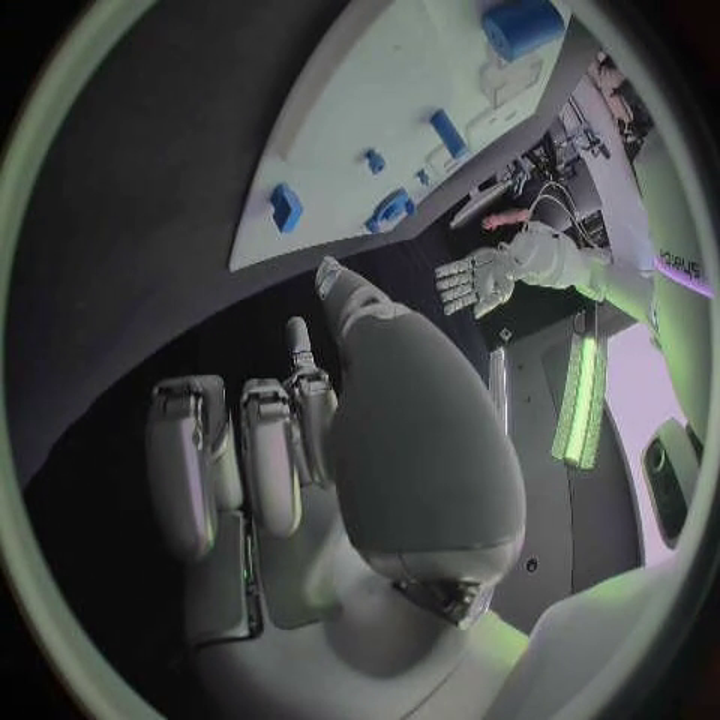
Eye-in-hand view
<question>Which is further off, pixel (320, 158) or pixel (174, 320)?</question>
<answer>pixel (174, 320)</answer>
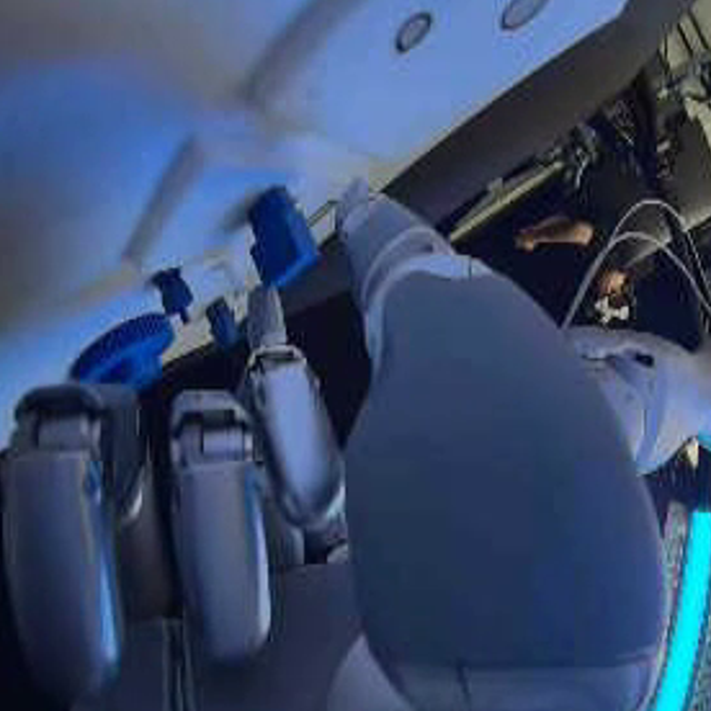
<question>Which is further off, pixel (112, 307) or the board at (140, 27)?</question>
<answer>pixel (112, 307)</answer>
